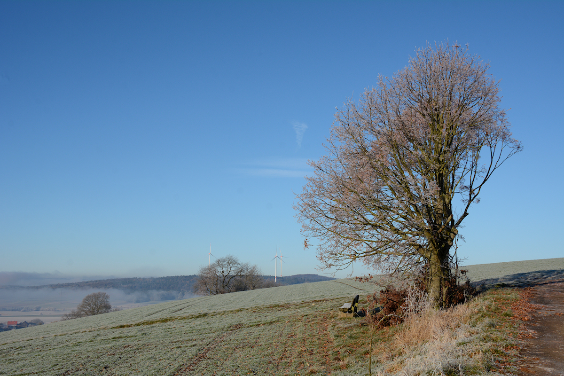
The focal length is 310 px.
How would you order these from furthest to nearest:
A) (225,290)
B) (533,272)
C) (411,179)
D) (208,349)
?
(225,290)
(533,272)
(208,349)
(411,179)

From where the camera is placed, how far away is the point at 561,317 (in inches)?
366

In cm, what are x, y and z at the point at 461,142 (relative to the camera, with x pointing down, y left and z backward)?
(-195, -774, -1334)

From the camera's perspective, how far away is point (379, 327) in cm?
1262

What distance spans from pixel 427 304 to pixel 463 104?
8.37m

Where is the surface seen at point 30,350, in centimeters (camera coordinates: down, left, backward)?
(978, 1511, -1859)

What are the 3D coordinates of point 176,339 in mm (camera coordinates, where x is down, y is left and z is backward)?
(8295, 5766, -17000)

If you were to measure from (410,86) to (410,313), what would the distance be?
9.50 metres

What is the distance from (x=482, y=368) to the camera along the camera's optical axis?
6.04m

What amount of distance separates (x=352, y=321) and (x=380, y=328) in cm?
254

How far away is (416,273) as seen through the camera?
13258mm

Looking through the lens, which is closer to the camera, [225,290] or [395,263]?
[395,263]

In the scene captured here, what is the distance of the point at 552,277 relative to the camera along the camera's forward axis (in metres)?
19.6

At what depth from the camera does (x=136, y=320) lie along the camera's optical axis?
27.0m

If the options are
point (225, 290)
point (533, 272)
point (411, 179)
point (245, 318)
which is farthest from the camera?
point (225, 290)

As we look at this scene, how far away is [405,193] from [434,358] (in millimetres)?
6534

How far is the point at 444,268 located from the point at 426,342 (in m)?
5.03

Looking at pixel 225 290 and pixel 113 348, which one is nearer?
pixel 113 348

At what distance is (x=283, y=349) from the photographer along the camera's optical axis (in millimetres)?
12172

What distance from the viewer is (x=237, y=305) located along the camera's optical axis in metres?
30.2

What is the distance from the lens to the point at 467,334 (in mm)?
8234

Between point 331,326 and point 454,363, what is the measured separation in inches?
348

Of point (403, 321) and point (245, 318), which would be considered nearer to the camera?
point (403, 321)
